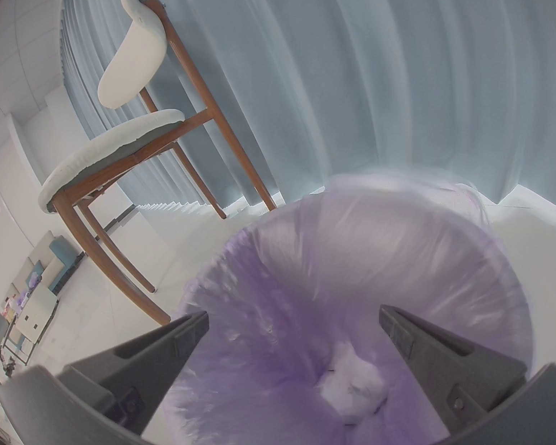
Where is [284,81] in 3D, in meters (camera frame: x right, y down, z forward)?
(0.009, -0.366, 0.411)

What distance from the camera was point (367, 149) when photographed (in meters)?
0.44

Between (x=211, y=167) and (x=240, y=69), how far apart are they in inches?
15.26

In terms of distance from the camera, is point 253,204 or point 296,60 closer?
point 296,60

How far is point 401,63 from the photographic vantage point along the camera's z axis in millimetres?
218

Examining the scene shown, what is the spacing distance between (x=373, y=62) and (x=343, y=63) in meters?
0.07

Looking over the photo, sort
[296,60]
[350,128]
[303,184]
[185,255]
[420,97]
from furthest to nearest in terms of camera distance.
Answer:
[185,255]
[303,184]
[350,128]
[296,60]
[420,97]

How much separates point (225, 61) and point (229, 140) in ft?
0.72

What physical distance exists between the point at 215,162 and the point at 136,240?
101.4 cm

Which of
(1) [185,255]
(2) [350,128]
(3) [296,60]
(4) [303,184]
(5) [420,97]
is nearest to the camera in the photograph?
(5) [420,97]

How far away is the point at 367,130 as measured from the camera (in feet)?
1.33

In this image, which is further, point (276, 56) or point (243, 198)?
point (243, 198)

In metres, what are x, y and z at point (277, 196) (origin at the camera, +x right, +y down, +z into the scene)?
(-0.003, -0.095, 0.676)

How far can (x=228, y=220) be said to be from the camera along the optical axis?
30.84 inches

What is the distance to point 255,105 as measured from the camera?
455 mm

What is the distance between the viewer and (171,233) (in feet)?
3.20

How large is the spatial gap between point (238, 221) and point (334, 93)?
0.56 meters

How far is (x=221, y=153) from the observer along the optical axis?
60.9 cm

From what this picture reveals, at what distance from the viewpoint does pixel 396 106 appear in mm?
287

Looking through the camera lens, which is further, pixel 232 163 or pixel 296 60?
pixel 232 163

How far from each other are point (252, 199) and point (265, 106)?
1.175ft

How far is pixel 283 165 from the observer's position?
55.6cm

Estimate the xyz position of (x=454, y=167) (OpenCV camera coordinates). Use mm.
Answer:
(442, -141, 333)
